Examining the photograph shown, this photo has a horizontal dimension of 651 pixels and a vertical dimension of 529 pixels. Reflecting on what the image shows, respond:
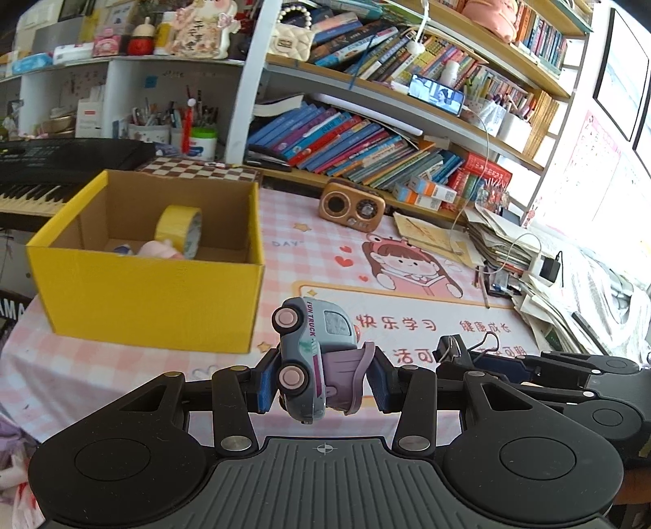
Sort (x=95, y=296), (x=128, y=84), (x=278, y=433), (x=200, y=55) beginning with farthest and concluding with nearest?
(x=128, y=84) → (x=200, y=55) → (x=278, y=433) → (x=95, y=296)

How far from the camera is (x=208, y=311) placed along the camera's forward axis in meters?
0.264

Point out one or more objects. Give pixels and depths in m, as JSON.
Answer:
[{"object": "bookshelf", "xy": [366, 147], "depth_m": 0.777}, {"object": "pink checked desk mat", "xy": [407, 261], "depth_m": 0.614}, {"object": "toy truck", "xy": [310, 358], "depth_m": 0.121}, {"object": "yellow cardboard box", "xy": [155, 301], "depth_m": 0.242}, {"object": "brown retro speaker", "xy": [352, 206], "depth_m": 0.629}]

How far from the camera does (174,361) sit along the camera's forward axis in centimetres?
27.5

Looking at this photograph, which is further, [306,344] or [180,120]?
[180,120]

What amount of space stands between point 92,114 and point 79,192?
61.9 centimetres

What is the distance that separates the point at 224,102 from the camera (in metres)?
0.790

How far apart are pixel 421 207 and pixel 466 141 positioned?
35.8 centimetres

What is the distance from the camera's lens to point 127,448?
0.050 meters

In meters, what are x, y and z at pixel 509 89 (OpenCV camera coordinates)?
(0.562, -0.592, 0.671)

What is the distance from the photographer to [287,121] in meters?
0.710

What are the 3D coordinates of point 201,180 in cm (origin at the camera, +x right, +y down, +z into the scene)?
(-17.6, -14.2, 38.3)

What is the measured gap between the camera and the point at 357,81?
610mm

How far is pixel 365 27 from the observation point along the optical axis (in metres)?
0.554

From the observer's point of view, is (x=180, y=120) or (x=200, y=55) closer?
(x=200, y=55)

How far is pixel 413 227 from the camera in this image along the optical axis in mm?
759

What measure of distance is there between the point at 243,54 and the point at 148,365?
0.716m

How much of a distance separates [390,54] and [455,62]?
0.190 meters
